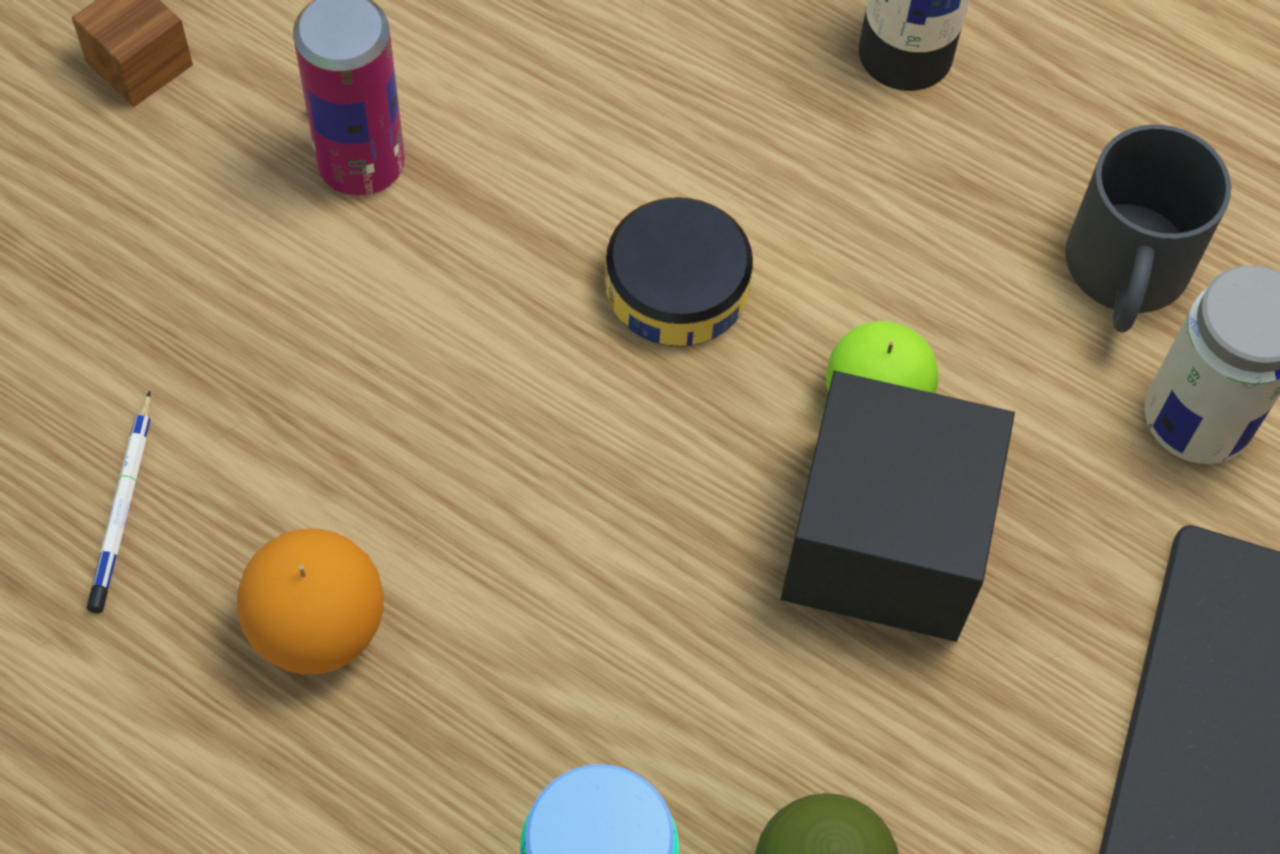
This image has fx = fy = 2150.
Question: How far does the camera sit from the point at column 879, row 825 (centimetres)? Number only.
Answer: 106.0

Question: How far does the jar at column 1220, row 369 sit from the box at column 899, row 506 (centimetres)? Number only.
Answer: 18.7

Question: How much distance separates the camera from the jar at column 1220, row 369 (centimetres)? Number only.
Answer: 113.0

